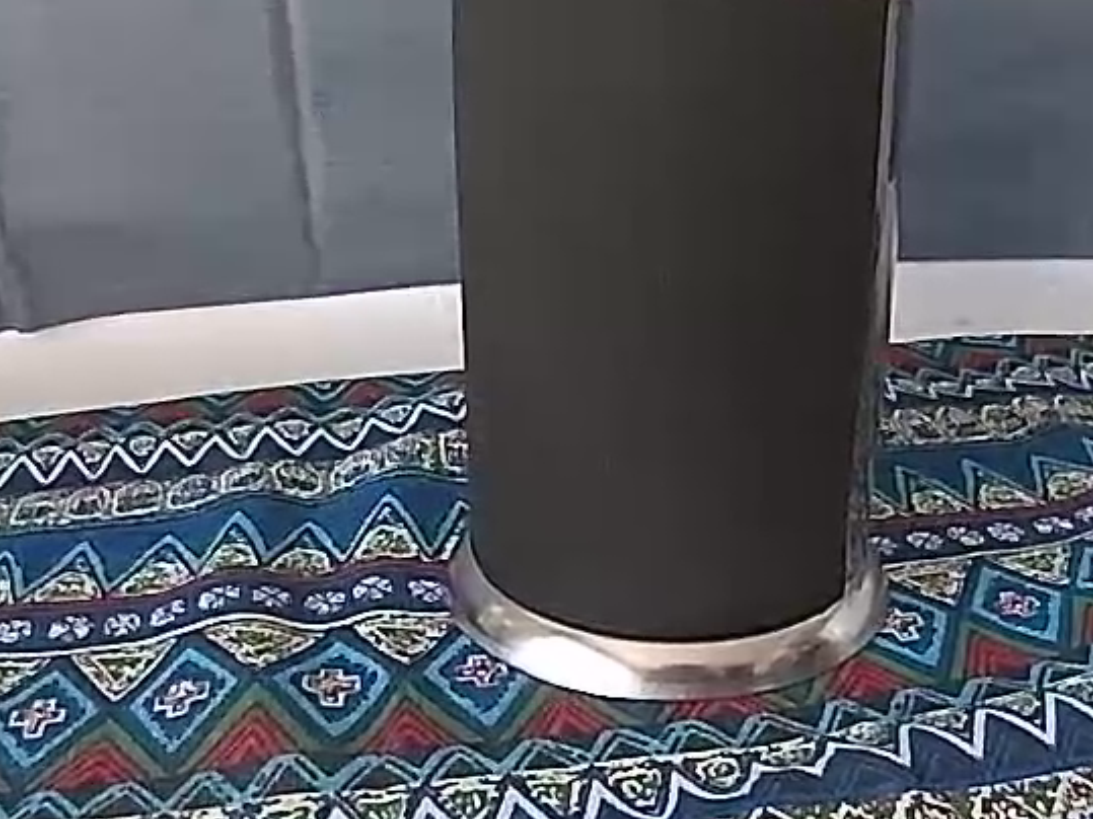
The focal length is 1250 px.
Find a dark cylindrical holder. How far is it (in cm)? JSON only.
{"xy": [674, 159], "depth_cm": 23.9}
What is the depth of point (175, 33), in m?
0.483
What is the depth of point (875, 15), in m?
0.236
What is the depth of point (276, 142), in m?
0.517
